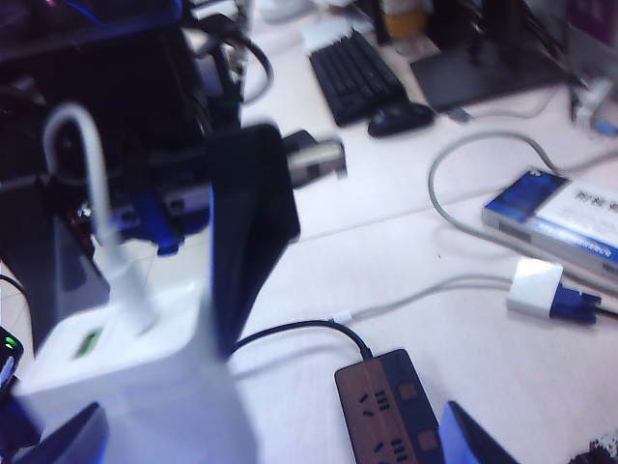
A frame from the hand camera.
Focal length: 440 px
> Would you say the spot at pixel (416, 391) lies more than 600 mm from where the camera is? (Y/N)
N
> Estimate the depth separation of the spot at pixel (389, 365) relative to the spot at pixel (198, 152). (in mm) Number only.
207
> Work out how far the strip is from the camera's viewpoint. (in mm) Number only.
362
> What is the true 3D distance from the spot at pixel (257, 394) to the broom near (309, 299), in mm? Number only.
not visible
